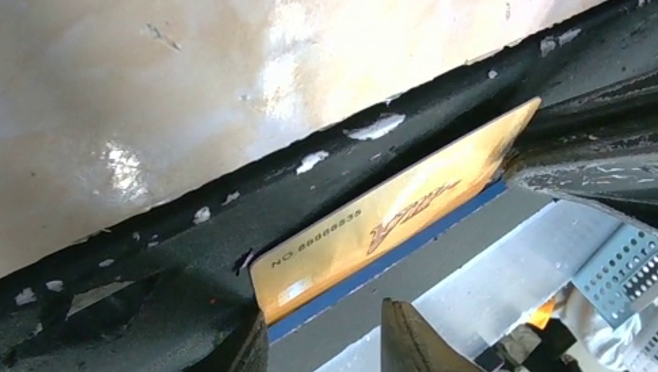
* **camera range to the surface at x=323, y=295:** 6 inches
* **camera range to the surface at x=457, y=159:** 6 inches
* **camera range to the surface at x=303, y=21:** 3 inches
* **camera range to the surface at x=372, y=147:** 5 inches
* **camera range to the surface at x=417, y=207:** 6 inches
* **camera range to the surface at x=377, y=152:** 5 inches
